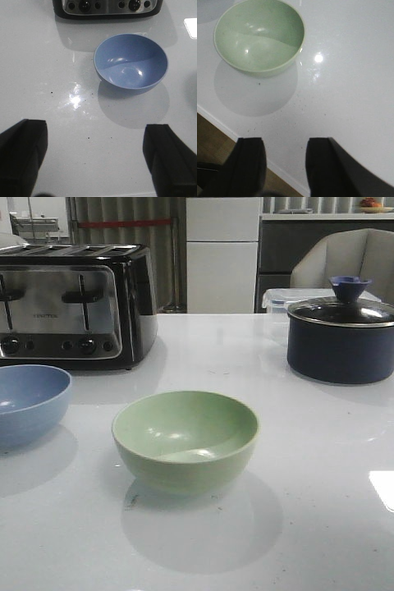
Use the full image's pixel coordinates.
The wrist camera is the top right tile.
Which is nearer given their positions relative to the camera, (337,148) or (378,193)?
(378,193)

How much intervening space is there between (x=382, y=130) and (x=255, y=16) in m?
0.26

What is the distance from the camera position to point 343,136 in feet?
1.06

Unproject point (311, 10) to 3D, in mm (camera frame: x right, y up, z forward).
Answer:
(28, 162, 407)

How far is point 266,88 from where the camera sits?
347 mm

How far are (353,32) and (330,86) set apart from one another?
0.369 feet

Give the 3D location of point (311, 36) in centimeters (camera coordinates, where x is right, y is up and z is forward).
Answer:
(2.7, 10.8, 38.5)

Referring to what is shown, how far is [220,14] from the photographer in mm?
398

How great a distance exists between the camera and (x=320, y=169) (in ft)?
0.29

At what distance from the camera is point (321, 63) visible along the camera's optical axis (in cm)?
36.7

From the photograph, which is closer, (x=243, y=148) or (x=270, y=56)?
(x=243, y=148)

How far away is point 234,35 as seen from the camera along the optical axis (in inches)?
13.60

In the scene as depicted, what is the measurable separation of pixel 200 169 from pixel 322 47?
2.654 ft

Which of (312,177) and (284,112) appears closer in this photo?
(312,177)

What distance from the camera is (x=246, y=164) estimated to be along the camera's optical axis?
3.50 inches

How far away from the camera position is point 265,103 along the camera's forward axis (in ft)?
1.11

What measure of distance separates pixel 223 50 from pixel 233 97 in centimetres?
7.4
